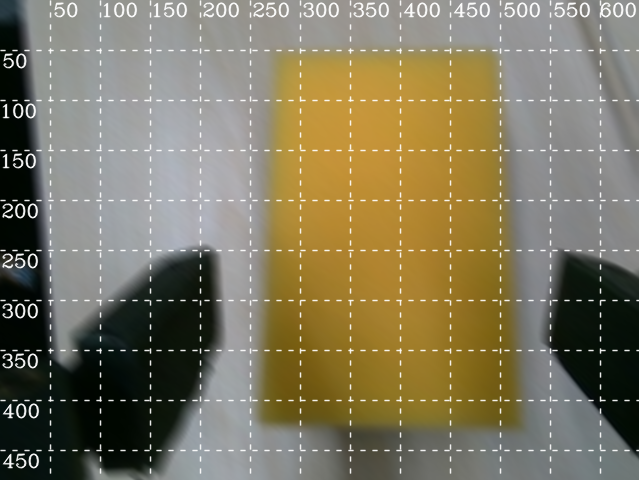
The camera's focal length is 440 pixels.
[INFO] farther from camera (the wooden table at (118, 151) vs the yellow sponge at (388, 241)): wooden table
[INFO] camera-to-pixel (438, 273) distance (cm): 12.0
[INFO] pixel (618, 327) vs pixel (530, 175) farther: pixel (530, 175)
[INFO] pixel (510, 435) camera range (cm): 14.1
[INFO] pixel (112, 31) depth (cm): 18.3
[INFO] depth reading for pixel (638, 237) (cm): 14.8
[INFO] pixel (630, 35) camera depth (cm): 16.2
